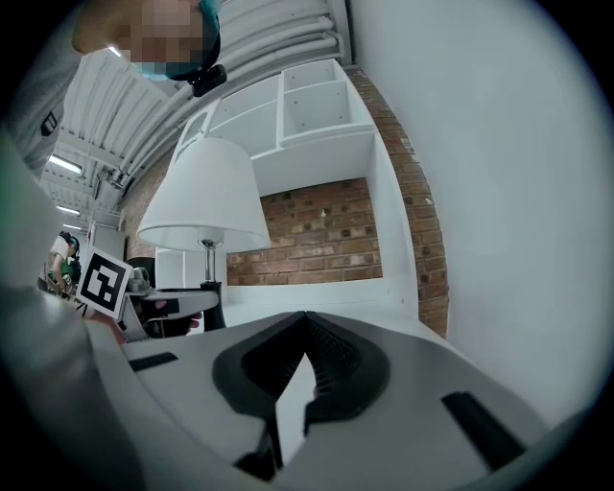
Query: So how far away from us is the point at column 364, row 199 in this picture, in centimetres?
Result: The point at column 364, row 199 sits 61.5 centimetres from the camera.
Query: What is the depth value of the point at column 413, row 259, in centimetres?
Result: The point at column 413, row 259 is at a depth of 27.9 centimetres.
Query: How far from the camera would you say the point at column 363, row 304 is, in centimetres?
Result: Along the camera's viewing axis, the point at column 363, row 304 is 47.0 centimetres out.
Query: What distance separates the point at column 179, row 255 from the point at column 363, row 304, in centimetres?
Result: The point at column 363, row 304 lies at a distance from the point at column 179, row 255 of about 89.6 centimetres.
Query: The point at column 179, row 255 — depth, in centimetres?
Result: The depth of the point at column 179, row 255 is 62.0 centimetres.
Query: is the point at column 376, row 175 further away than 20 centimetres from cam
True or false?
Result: true
